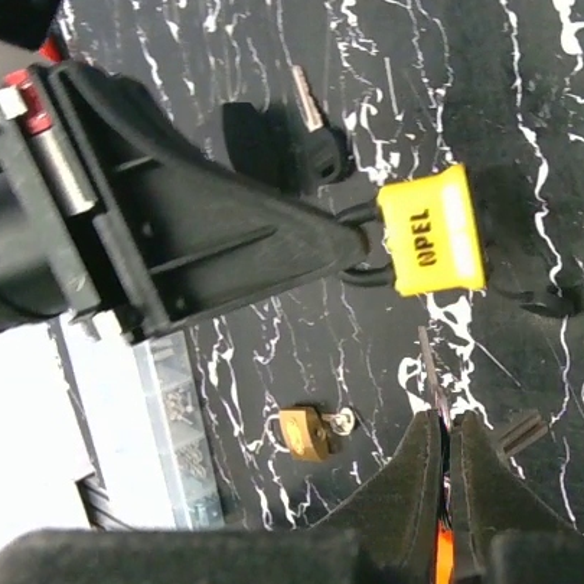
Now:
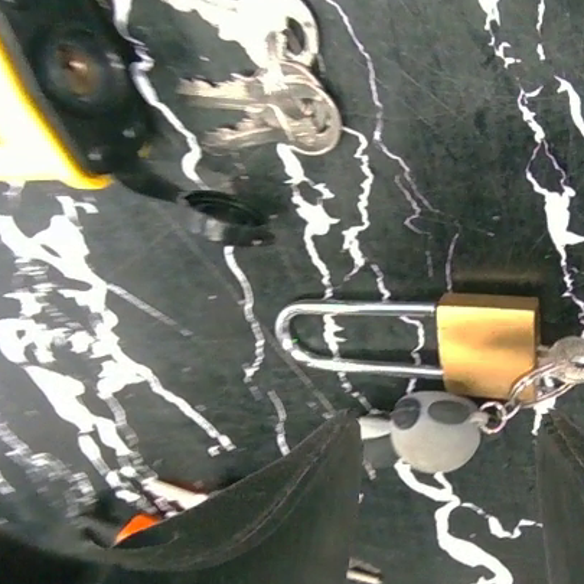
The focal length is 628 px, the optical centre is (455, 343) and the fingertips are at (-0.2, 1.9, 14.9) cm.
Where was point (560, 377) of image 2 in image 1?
out of view
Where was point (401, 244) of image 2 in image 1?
out of view
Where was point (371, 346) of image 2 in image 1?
out of view
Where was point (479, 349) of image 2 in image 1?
out of view
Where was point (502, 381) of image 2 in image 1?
out of view
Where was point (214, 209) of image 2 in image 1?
[559, 304]
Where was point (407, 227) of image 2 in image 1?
out of view
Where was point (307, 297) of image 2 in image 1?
out of view
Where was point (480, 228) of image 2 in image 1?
out of view
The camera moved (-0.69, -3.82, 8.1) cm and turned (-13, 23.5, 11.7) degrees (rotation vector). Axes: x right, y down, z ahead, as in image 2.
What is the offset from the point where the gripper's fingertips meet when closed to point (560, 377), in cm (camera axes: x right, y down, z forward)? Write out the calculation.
Match in image 1: out of view, so can't triangulate
Estimated depth ≈ 17.5 cm
Right of the camera = (x - centre x) · depth / focal length = (560 - 455) · 17.5 / 628 = 2.9 cm
Down from the camera = (y - centre y) · depth / focal length = (377 - 343) · 17.5 / 628 = 0.9 cm
From the fingertips = (right, down, depth) - fingertips = (2.9, 0.9, 17.5) - (-0.2, 1.9, 14.9) = (3.1, -1.0, 2.6) cm
Between the fingers? no
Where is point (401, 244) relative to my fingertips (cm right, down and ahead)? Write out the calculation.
Match in image 1: out of view, so can't triangulate
Estimated depth ≈ 16.9 cm
Right of the camera = (x - centre x) · depth / focal length = (401 - 455) · 16.9 / 628 = -1.5 cm
Down from the camera = (y - centre y) · depth / focal length = (244 - 343) · 16.9 / 628 = -2.7 cm
From the fingertips = (right, down, depth) - fingertips = (-1.5, -2.7, 16.9) - (-0.2, 1.9, 14.9) = (-1.3, -4.6, 2.0) cm
Between the fingers? no
